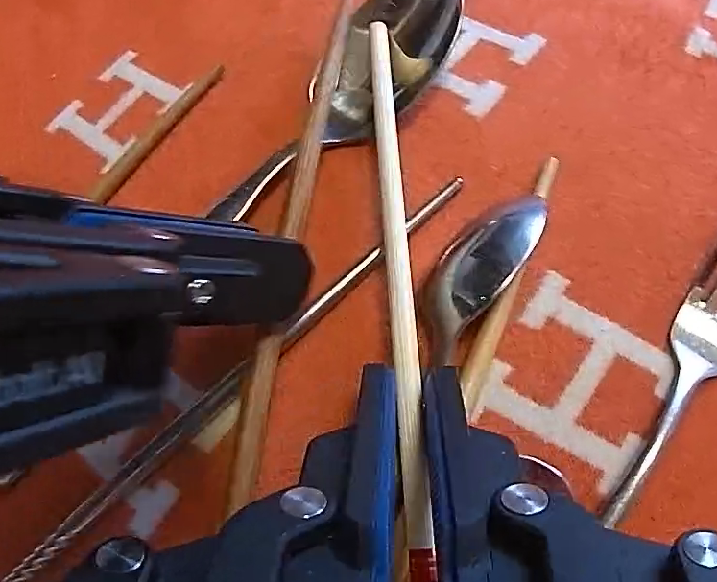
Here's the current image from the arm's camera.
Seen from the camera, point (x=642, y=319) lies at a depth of 13.9 cm.
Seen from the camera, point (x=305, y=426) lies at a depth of 14.1 cm.
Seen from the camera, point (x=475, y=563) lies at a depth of 7.4 cm.
